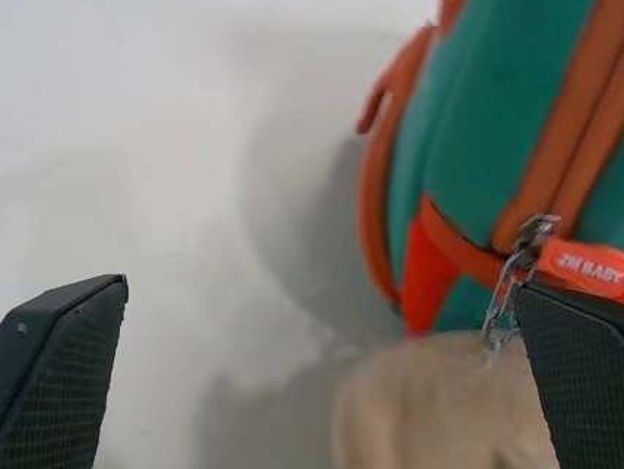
Q1. Distance of the spot at pixel (618, 78) from the lens? Use mm.
A1. 117 millimetres.

Q2. Need depth of the spot at pixel (598, 221) from the camera. Use mm.
A2. 135 millimetres.

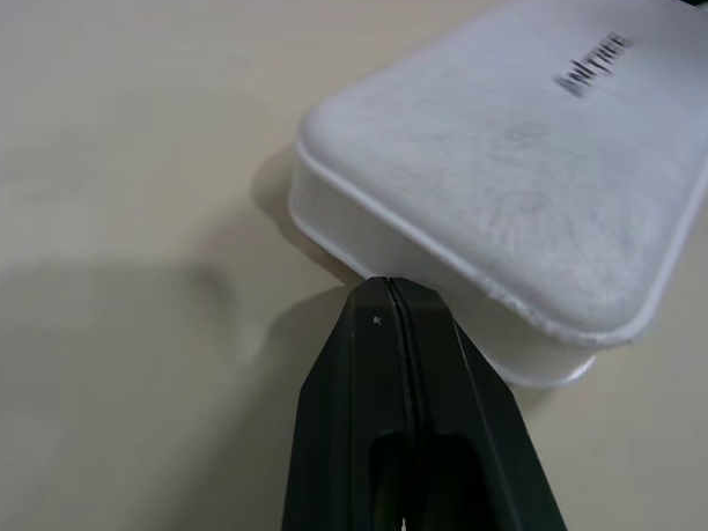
Q3. Distance of the spot at pixel (650, 110) from the lens? Use mm.
A3. 123 millimetres.

Q4. Need depth of the spot at pixel (489, 26) from the camera. Use mm.
A4. 137 millimetres.

